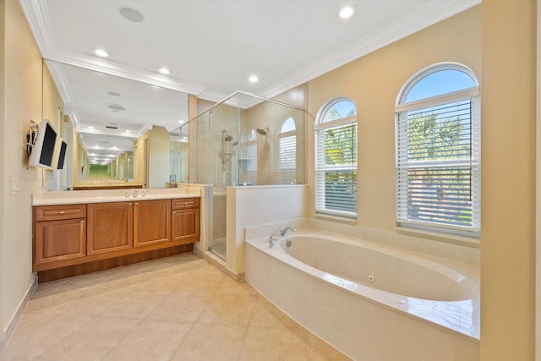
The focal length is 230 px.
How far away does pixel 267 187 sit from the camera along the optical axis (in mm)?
2824

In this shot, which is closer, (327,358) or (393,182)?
(327,358)

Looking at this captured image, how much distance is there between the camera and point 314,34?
243 cm

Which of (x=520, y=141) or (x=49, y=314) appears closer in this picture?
(x=520, y=141)

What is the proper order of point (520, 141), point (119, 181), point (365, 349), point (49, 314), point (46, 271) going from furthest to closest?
1. point (119, 181)
2. point (46, 271)
3. point (49, 314)
4. point (365, 349)
5. point (520, 141)

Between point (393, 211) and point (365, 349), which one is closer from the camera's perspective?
point (365, 349)

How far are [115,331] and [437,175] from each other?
2996 millimetres

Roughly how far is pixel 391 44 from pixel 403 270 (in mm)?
2254

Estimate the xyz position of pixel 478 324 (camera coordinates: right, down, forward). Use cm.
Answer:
(105, 72, 115)

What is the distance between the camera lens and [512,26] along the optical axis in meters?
0.84

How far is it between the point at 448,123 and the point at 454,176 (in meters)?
0.47

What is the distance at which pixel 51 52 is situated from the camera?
259 centimetres

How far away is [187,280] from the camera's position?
8.50ft

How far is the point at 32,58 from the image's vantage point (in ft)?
7.17

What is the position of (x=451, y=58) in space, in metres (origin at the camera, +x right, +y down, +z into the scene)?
(1.57, -1.05, 1.97)

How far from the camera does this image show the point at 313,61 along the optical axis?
2975 millimetres

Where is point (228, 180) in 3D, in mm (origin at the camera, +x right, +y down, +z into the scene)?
(-545, 0, 2971)

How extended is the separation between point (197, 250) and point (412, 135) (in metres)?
3.18

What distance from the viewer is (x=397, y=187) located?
7.73 feet

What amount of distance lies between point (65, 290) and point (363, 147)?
3520 millimetres

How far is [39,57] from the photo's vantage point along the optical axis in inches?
95.3

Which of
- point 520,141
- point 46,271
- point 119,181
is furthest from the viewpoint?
point 119,181

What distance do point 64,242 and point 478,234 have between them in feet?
12.9
